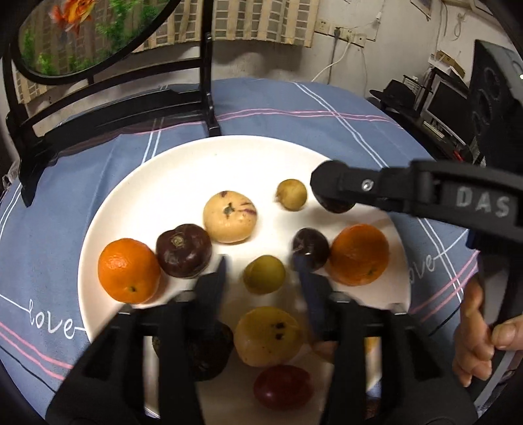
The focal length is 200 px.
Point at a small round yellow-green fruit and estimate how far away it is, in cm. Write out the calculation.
Position in the image: (263, 275)
Edge pixels: (244, 285), (284, 265)
Apparent size = sqrt((284 - 244)**2 + (285 - 265)**2) = 45 px
True size ~ 3.0 cm
Distance from the camera = focal length * true size / apparent size = 200 * 3.0 / 45 = 13.3 cm
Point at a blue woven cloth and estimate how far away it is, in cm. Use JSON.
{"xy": [294, 108], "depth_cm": 32.0}
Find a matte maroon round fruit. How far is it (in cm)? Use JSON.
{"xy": [183, 250], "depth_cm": 12.4}
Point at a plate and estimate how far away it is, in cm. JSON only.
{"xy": [261, 157], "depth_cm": 20.5}
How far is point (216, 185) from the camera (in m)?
0.190
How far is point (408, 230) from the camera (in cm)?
18.1
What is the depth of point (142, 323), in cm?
6.1
